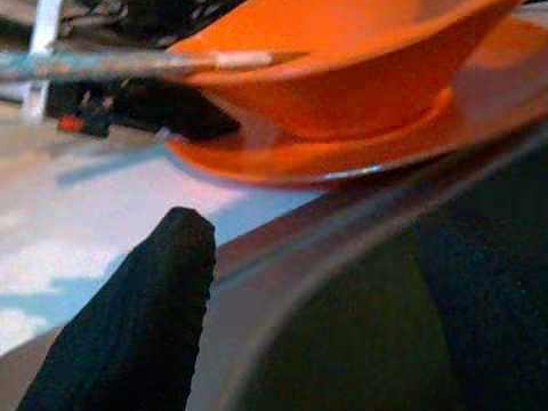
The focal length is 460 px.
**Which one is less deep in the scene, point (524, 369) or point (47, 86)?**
point (524, 369)

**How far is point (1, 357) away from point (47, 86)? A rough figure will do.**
0.14 m

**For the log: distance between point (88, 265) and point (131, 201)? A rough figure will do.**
0.05 m

